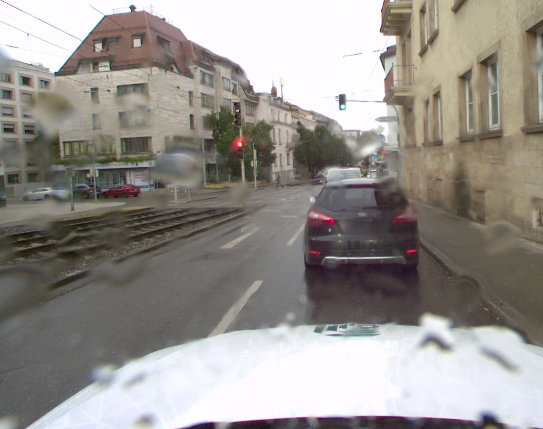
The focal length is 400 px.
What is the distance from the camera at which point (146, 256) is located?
8592 mm

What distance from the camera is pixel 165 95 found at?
50315mm

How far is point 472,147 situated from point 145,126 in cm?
4578

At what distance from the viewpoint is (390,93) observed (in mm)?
18340

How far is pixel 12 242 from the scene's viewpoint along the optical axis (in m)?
12.3

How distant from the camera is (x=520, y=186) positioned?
23.4 ft

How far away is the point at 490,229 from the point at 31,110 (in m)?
84.8

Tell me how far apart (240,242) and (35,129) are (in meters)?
80.6

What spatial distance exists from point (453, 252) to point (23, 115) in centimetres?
8470

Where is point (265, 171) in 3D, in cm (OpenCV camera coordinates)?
(-65, -799, 7398)

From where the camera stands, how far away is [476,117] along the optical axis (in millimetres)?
9326

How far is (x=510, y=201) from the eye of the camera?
7.66m

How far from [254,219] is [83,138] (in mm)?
45310

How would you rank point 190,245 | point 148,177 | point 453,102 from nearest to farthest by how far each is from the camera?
point 190,245
point 453,102
point 148,177

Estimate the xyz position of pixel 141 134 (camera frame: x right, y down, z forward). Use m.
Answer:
(-14.98, -9.64, 50.51)

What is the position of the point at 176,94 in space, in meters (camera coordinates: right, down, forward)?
(-11.61, -15.18, 52.45)

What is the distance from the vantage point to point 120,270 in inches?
296

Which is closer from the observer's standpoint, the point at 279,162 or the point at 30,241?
the point at 30,241

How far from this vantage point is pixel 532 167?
21.5 feet

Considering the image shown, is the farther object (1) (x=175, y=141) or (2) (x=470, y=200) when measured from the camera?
(1) (x=175, y=141)

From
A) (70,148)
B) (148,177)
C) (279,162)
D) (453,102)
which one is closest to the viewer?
(453,102)

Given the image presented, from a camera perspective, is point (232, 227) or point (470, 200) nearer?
point (470, 200)

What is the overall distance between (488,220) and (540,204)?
8.68 ft
